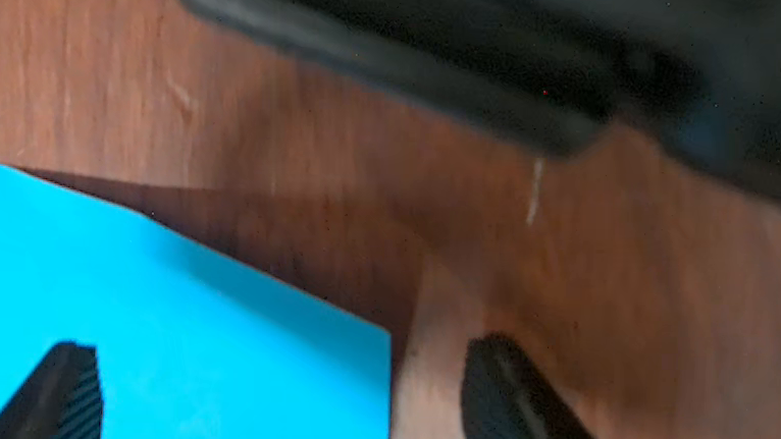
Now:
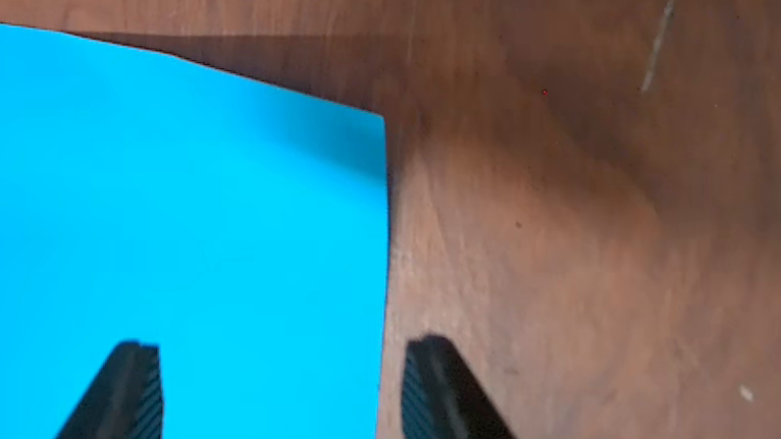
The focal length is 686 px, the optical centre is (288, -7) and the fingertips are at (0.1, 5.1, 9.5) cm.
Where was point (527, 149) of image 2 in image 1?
[408, 289]
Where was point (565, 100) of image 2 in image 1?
[448, 239]
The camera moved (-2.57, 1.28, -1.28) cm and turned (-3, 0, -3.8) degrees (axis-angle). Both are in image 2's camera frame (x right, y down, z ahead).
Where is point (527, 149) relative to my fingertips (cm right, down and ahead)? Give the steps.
Match in image 1: (408, 289)
Lens distortion: small
With the camera's turn undone = (408, 289) rotated by (3, 0, 3.8) degrees = (387, 254)
Parallax in x = 387 - 527 = -140 px
Pixels from centre = 387 - 288 = 99 px
Depth = (focal length * move right - pixels from centre * move ahead) / parallax = (686 * (-2.57) - 99 * (-1.28)) / (-140) = (-1763.02 - (-126.72)) / (-140) = -1636.3 / (-140) = 11.7 cm
Right of the camera: about 4.1 cm
Down from the camera: about 2.5 cm
From the fingertips = (right, down, depth) - fingertips = (4.1, 2.5, 11.7) - (0.1, 5.1, 9.5) = (4.0, -2.6, 2.2) cm
If I closed now, would that point be between the fingertips? no
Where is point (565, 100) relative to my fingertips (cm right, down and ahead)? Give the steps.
Match in image 1: (448, 239)
Lens distortion: small
With the camera's turn undone = (448, 239) rotated by (3, 0, 3.8) degrees = (430, 209)
Parallax in x = 430 - 565 = -135 px
Pixels from centre = 430 - 288 = 142 px
Depth = (focal length * move right - pixels from centre * move ahead) / parallax = (686 * (-2.57) - 142 * (-1.28)) / (-135) = (-1763.02 - (-181.76)) / (-135) = -1581.26 / (-135) = 11.7 cm
Right of the camera = (x - centre x) * depth / focal length = (565 - 288) * 11.7 / 686 = 4.7 cm
Down from the camera = (y - centre y) * depth / focal length = (100 - (-7)) * 11.7 / 686 = 1.8 cm
From the fingertips = (right, down, depth) - fingertips = (4.7, 1.8, 11.7) - (0.1, 5.1, 9.5) = (4.6, -3.3, 2.2) cm
If I closed now, would that point be between the fingertips? no
